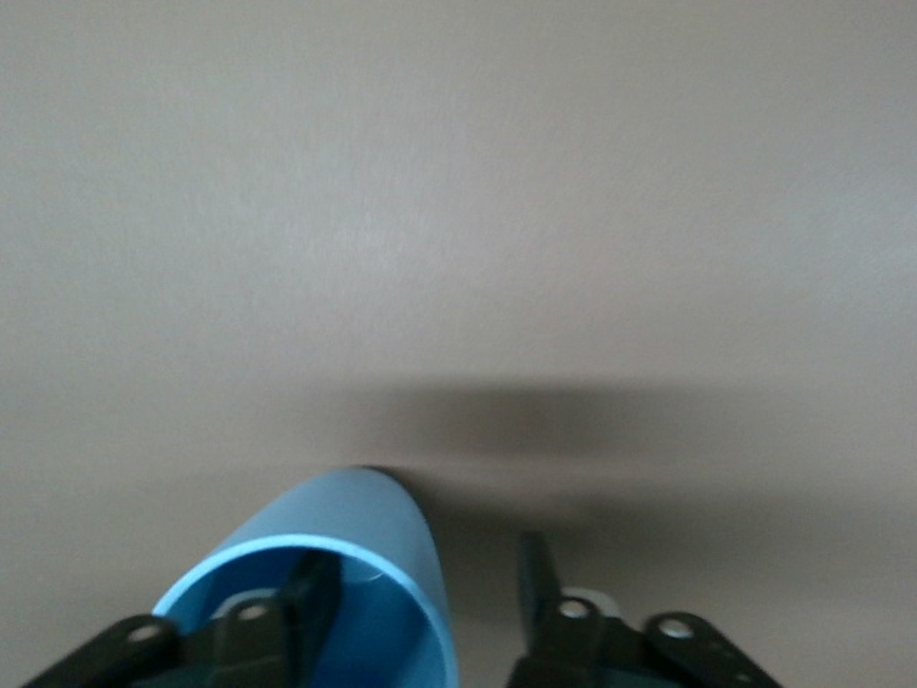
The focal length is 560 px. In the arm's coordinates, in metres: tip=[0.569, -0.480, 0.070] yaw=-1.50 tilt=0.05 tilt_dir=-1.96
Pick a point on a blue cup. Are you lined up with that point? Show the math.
Blue cup: pixel (390, 638)
Where the gripper would land: (428, 560)
Gap right in the picture: about -0.015 m
Gap up in the picture: about -0.036 m
Picture right, in the arm's axes = (cos(yaw), sin(yaw)) = (cos(-1.50), sin(-1.50)) = (0.071, -0.997)
Picture up, in the arm's axes = (-sin(yaw), cos(yaw)) = (0.997, 0.071)
Move = gap right * picture right + gap up * picture up = -0.015 * (0.071, -0.997) + (-0.036) * (0.997, 0.071) = (-0.037, 0.012) m
New position = tip + move = (0.569, -0.480) + (-0.037, 0.012) = (0.532, -0.468) m
Distance to move = sqrt((-0.037)^2 + 0.012^2) = 0.039 m
Lined up (within 0.02 m)? 0.039 >= 0.02, so no
